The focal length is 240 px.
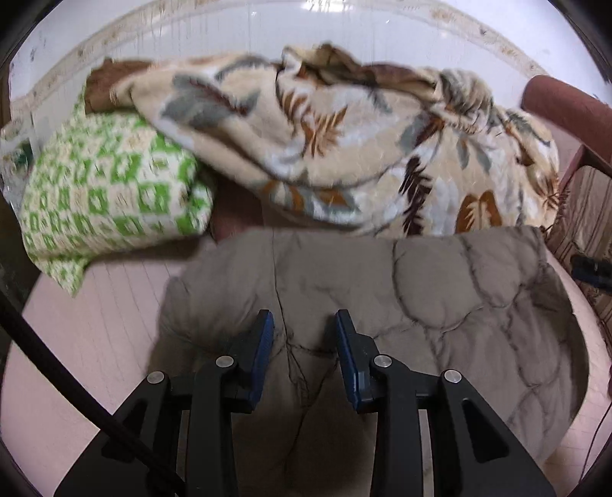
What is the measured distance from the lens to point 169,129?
0.218m

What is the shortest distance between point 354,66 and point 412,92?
116mm

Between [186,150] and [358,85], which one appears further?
[358,85]

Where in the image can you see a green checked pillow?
(103, 184)

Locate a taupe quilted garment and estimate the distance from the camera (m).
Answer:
(440, 291), 0.162 m

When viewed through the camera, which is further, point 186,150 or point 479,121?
point 479,121

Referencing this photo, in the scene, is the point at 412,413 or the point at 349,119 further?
the point at 349,119

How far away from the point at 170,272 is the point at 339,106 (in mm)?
383

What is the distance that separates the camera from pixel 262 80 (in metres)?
0.295

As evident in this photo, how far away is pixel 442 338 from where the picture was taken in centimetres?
14.0

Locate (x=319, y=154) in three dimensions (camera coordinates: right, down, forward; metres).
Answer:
(0.020, -0.137, 0.299)

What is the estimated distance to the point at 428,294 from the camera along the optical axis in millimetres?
160

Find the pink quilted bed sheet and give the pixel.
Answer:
[96, 325]

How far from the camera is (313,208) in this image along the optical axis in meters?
0.292

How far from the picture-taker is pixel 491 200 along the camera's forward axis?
0.321 m

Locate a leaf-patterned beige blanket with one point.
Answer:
[344,145]

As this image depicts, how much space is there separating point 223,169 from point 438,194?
1.047ft

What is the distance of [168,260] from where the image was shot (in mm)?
352

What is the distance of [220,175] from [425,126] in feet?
1.088

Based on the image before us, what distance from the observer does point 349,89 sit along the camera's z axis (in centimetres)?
32.3

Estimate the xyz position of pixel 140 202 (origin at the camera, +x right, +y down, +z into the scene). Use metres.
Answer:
(-0.188, -0.061, 0.218)

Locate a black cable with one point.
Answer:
(57, 367)
